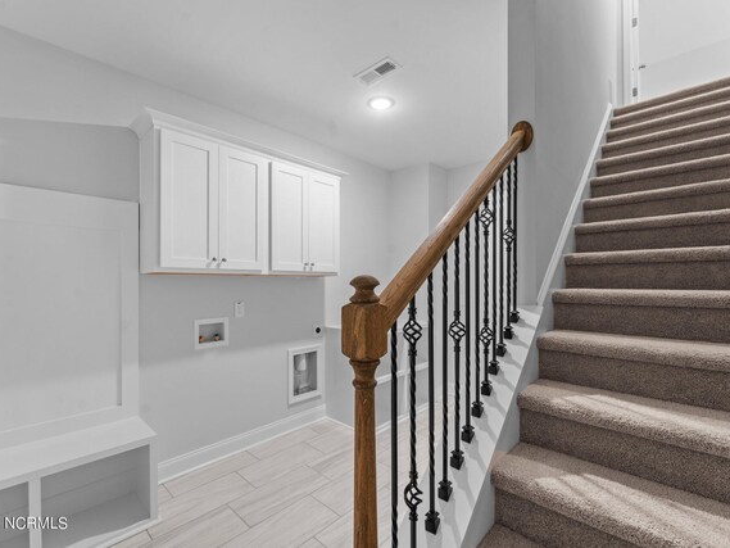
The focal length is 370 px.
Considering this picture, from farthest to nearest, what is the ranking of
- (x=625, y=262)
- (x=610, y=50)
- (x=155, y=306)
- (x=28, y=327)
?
(x=610, y=50), (x=155, y=306), (x=28, y=327), (x=625, y=262)

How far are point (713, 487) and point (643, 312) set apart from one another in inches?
28.2

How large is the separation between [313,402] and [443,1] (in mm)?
3376

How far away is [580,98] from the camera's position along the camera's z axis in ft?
7.93

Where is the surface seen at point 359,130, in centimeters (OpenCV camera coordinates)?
(-5, -139, 360)

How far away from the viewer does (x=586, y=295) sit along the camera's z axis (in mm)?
1719

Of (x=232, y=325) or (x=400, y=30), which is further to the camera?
(x=232, y=325)

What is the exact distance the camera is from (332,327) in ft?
12.7

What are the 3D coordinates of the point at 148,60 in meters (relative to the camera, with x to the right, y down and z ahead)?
(-1.43, -1.40, 2.44)

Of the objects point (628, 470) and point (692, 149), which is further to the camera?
point (692, 149)

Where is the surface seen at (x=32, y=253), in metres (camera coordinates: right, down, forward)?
(-1.93, -0.12, 2.15)

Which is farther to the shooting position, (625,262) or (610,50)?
(610,50)

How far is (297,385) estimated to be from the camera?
362 centimetres

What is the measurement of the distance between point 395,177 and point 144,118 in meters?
3.08

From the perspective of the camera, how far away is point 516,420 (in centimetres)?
142

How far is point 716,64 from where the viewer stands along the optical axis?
4042mm

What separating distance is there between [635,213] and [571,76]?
922mm

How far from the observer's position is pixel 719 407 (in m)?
1.22

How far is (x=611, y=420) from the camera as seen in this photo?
3.93 ft

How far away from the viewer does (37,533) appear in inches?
70.4

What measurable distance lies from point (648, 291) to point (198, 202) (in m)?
2.62

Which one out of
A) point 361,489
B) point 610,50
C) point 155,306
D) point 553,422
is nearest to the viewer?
point 361,489

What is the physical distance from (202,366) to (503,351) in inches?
91.6
